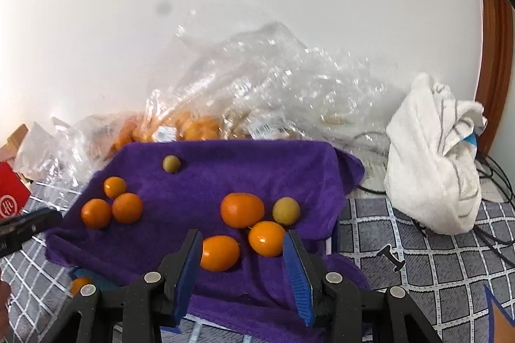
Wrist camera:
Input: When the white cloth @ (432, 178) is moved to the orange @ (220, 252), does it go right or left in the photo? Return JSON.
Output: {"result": "left"}
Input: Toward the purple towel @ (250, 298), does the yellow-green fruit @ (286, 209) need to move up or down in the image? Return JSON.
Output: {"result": "down"}
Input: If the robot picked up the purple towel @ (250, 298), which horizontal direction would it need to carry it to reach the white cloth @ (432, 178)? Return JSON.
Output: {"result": "right"}
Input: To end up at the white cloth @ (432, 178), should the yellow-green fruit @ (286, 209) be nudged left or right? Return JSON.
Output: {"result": "right"}
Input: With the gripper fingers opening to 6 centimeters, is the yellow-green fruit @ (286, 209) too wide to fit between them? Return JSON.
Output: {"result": false}
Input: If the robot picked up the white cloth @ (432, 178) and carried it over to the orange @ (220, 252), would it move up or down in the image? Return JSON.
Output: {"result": "down"}
